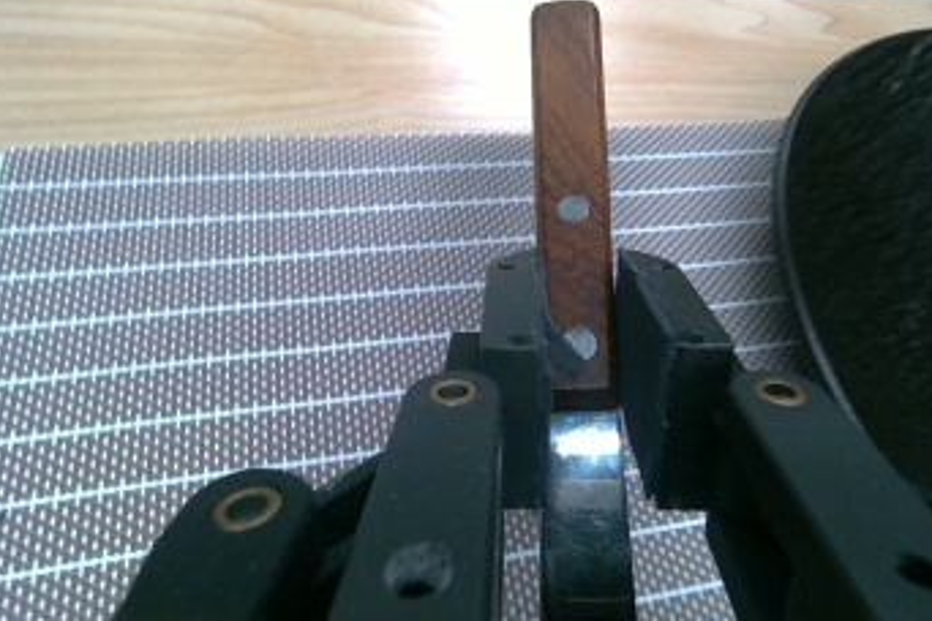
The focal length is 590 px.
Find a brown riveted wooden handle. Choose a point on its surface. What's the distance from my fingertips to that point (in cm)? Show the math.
Where the fingertips would meet: pixel (570, 304), depth ≈ 11.2 cm
Brown riveted wooden handle: pixel (570, 164), depth ≈ 10.4 cm
Ahead = object depth − fingertip depth = 10.4 − 11.2 = -0.8 cm
Right of the fingertips ≈ -0.1 cm
Down from the fingertips ≈ -2.5 cm
Distance = √(ahead² + right² + down²) = √((-0.8)² + (-0.1)² + (-2.5)²) = 2.6 cm
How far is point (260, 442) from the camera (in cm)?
12.5
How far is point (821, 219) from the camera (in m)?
0.15
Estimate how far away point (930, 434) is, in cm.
13.3
